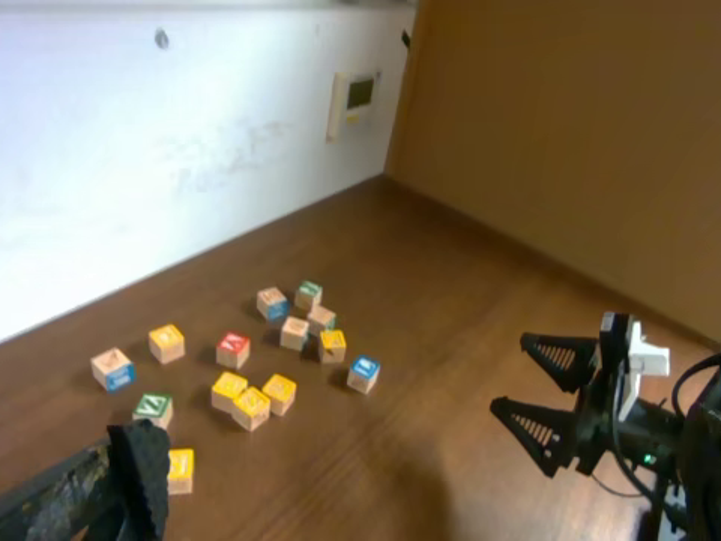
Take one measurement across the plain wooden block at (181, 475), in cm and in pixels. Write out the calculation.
Actual span ≈ 4.2 cm
Endpoints: (181, 450), (181, 493)
Span in the image = 493 - 450 = 43 px
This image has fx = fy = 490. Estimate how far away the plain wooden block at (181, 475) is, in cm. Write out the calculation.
Depth = focal length · actual span / span in the image = 490 · 4.2 / 43 = 47.9 cm
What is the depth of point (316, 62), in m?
0.799
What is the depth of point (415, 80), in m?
1.041
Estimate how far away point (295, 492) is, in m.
0.516
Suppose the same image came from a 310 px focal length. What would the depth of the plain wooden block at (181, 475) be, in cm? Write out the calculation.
Depth = focal length · actual span / span in the image = 310 · 4.2 / 43 = 30.3 cm
